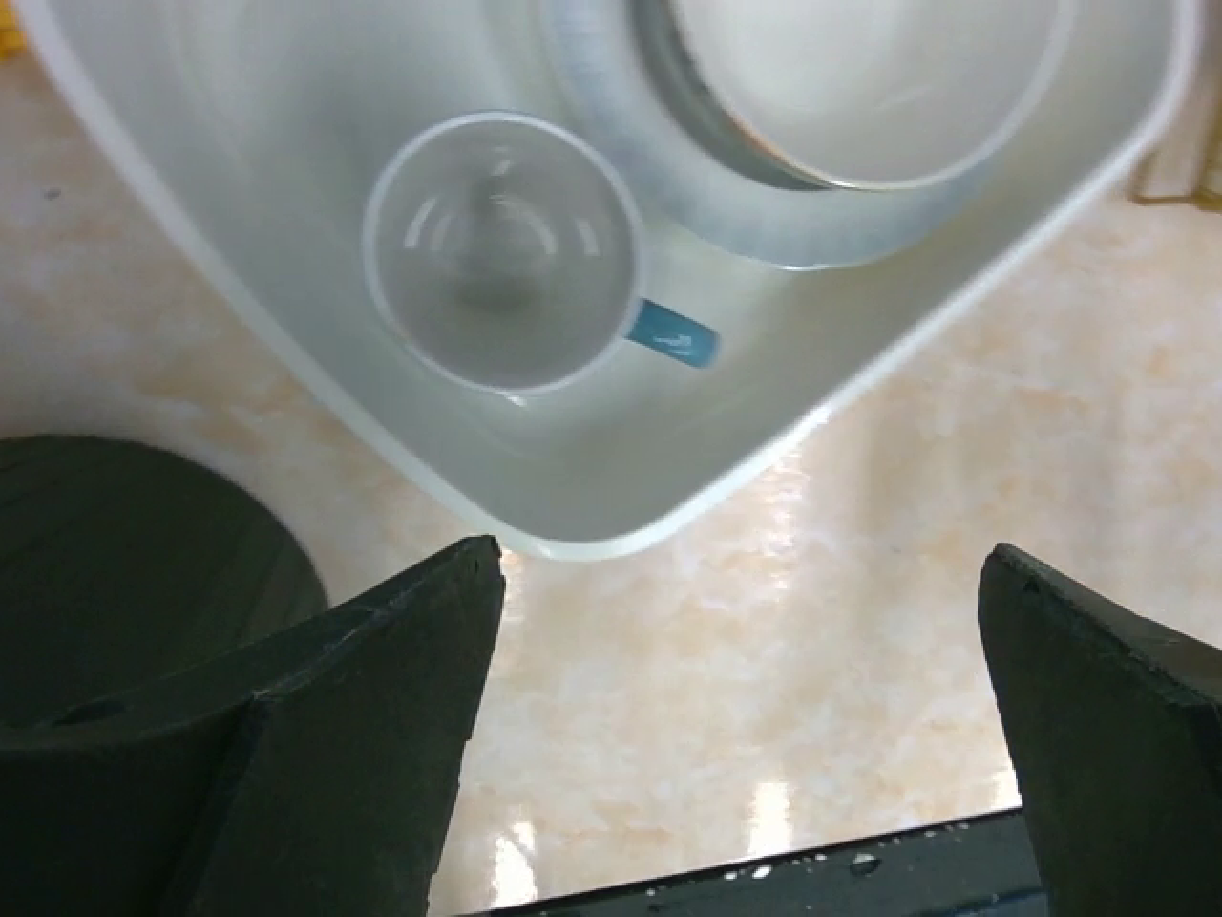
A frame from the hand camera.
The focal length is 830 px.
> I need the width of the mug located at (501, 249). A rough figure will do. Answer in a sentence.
A gripper closing on the mug located at (501, 249) needs an opening of about 8cm.
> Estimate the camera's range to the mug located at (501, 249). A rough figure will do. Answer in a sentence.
The mug located at (501, 249) is at a depth of 34cm.
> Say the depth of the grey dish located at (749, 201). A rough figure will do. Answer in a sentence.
In this image, the depth of the grey dish located at (749, 201) is roughly 33cm.
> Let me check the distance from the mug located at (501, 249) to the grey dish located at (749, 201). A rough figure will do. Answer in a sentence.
The mug located at (501, 249) and the grey dish located at (749, 201) sit about 10cm from each other.
